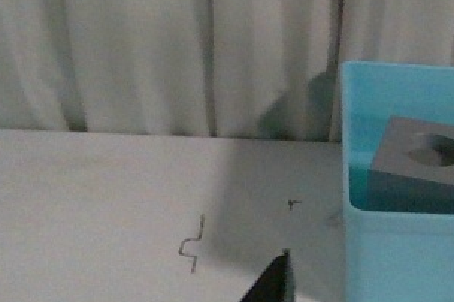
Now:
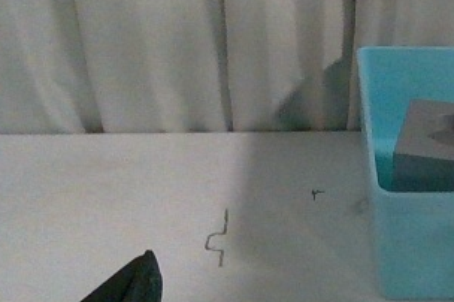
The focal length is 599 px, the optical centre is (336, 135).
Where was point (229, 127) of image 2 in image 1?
[211, 132]
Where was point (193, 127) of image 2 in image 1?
[176, 130]
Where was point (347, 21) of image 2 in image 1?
[333, 34]
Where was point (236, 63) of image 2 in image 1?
[221, 69]
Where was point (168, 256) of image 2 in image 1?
[140, 259]
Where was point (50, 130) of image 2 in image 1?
[32, 126]
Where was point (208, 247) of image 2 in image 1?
[181, 252]
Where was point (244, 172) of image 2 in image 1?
[223, 178]
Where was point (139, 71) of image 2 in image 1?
[124, 71]
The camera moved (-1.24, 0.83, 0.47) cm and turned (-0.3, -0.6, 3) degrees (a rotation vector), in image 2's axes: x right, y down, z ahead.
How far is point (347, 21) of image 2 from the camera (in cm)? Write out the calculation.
Match in image 1: (333, 34)
Lens distortion: small
With the camera's turn undone = (333, 34) rotated by (0.3, 0.6, -3) degrees = (334, 31)
Disparity in x = 334 − 347 = -13 px
Pixels from centre = 334 − 336 = -2 px
Depth = (focal length × move right − pixels from centre × move ahead) ÷ disparity = (599 × (-1.24) − (-2) × 0.47) ÷ (-13) = (-742.76 − (-0.94)) ÷ (-13) = -741.82 ÷ (-13) = 57.1 cm
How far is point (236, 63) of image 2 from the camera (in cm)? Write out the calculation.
Match in image 1: (221, 69)
Lens distortion: small
With the camera's turn undone = (221, 69) rotated by (0.3, 0.6, -3) degrees = (224, 72)
Disparity in x = 224 − 236 = -12 px
Pixels from centre = 224 − 336 = -112 px
Depth = (focal length × move right − pixels from centre × move ahead) ÷ disparity = (599 × (-1.24) − (-112) × 0.47) ÷ (-12) = (-742.76 − (-52.64)) ÷ (-12) = -690.12 ÷ (-12) = 57.5 cm
